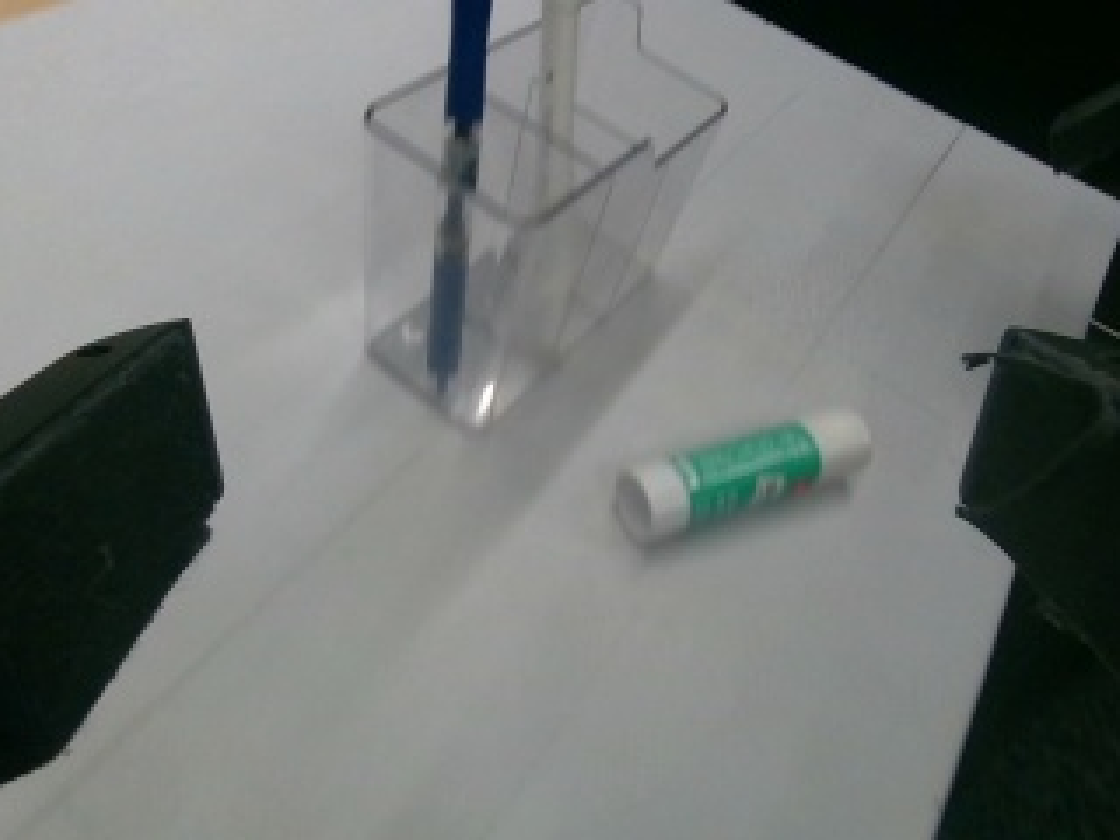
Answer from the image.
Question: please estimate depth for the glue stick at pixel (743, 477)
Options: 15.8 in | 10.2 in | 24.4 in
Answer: 10.2 in

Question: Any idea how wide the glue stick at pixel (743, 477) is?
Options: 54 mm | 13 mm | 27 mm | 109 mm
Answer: 27 mm

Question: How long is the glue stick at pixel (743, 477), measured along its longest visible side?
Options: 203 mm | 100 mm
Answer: 100 mm

